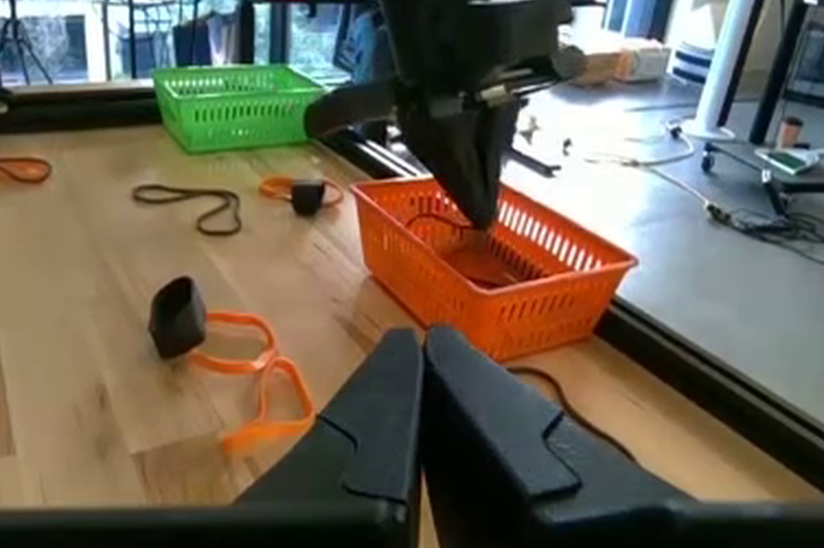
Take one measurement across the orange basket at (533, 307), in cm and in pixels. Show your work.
True size: about 15.9 cm
Edge pixels: (358, 201), (598, 321)
Size in pixels = sqrt((598 - 358)^2 + (321 - 201)^2) = 268 px
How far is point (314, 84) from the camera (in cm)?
71.6
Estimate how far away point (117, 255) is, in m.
0.470
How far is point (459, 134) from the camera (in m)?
0.412
